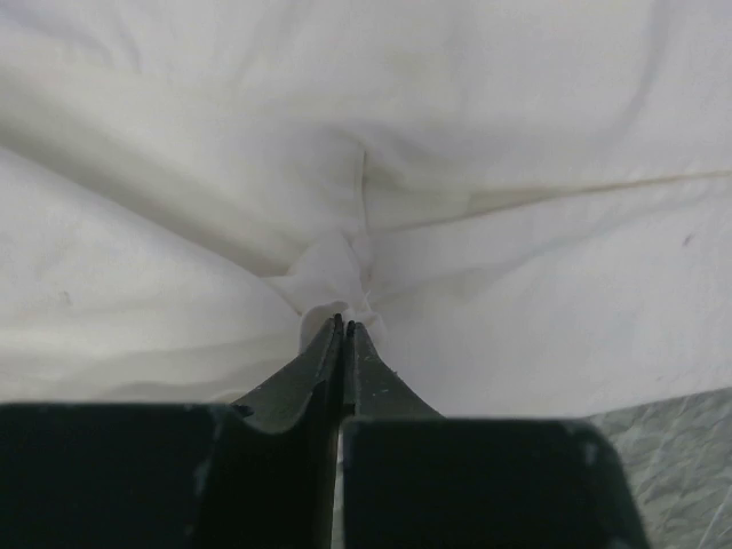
Looking through the camera, pixel (x=121, y=321) is about 7 inches away.
Given pixel (x=653, y=468) and pixel (x=36, y=276), the farther one from the lens is pixel (x=653, y=468).
From the camera's viewpoint, the closer of pixel (x=271, y=291) and pixel (x=658, y=144) is pixel (x=271, y=291).
Comparing how far pixel (x=288, y=526) and pixel (x=94, y=142) are from the camera, the farther is pixel (x=94, y=142).
From pixel (x=94, y=142) to pixel (x=658, y=144) it is 9 inches.
